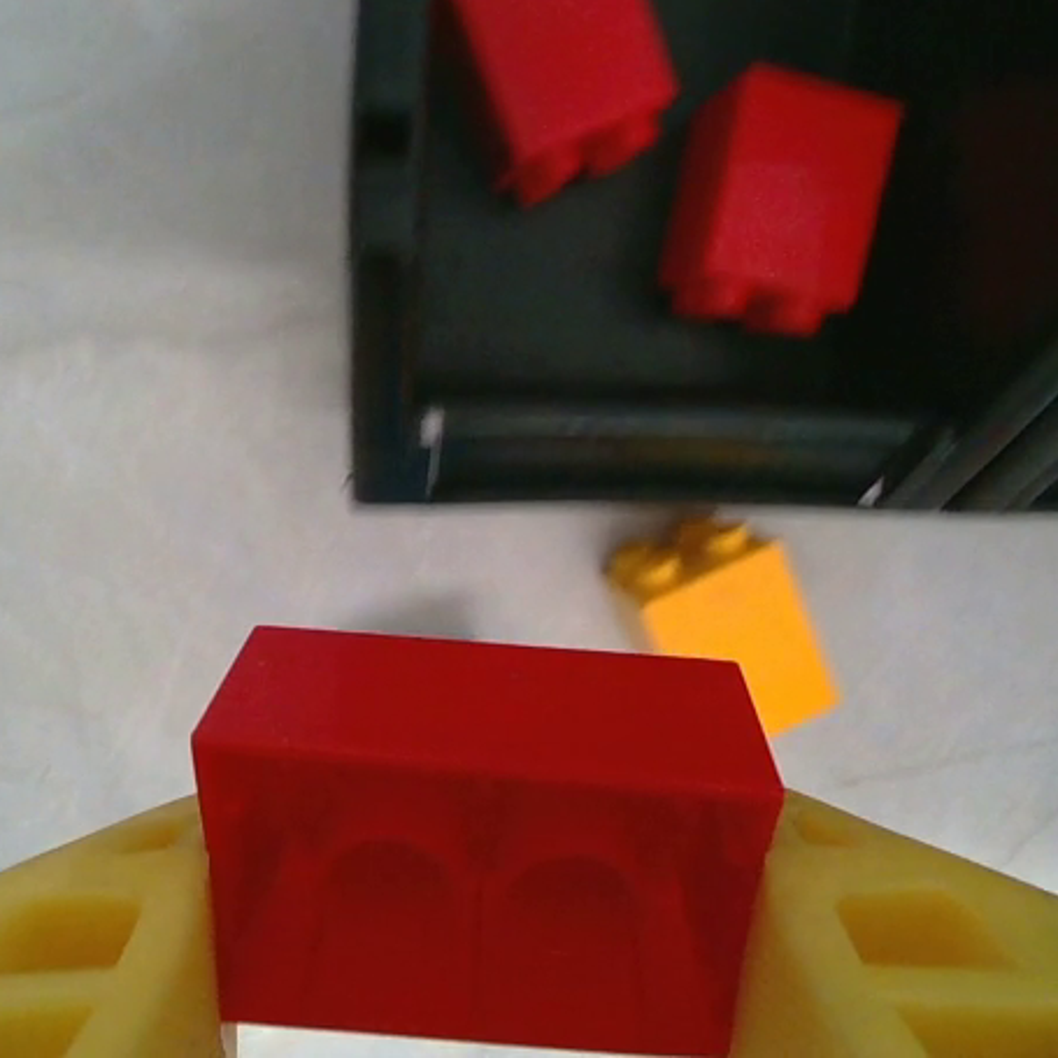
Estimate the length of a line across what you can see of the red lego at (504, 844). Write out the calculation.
Actual span ≈ 4.4 cm
Opposite edges: (203, 822), (762, 864)
Apparent span = √((762 − 203)² + (864 − 822)²) = 561 px
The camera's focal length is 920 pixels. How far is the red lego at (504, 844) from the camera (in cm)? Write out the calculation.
Distance from the camera = focal length × actual span ÷ apparent span = 920 × 4.4 ÷ 561 = 7.2 cm
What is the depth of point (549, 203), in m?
0.20
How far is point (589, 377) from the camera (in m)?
0.20
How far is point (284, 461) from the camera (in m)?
0.20
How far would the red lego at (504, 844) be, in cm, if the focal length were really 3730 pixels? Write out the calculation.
Distance from the camera = focal length × actual span ÷ apparent span = 3730 × 4.4 ÷ 561 = 29.3 cm
